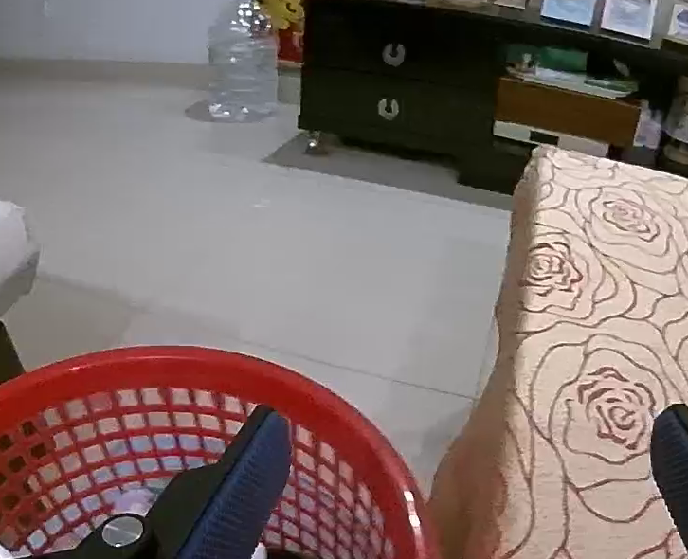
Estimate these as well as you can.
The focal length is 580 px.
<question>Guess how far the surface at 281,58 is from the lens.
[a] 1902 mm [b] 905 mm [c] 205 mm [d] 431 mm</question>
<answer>a</answer>
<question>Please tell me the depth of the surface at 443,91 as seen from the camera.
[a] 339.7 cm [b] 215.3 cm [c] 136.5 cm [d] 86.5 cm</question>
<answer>c</answer>
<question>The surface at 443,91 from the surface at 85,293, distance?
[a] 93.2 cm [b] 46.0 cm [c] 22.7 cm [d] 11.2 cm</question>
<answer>a</answer>
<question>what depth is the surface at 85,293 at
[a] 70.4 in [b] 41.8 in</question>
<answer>b</answer>
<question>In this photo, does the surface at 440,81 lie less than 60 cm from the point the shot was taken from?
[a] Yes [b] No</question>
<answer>b</answer>
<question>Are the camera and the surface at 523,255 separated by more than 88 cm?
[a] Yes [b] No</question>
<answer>b</answer>
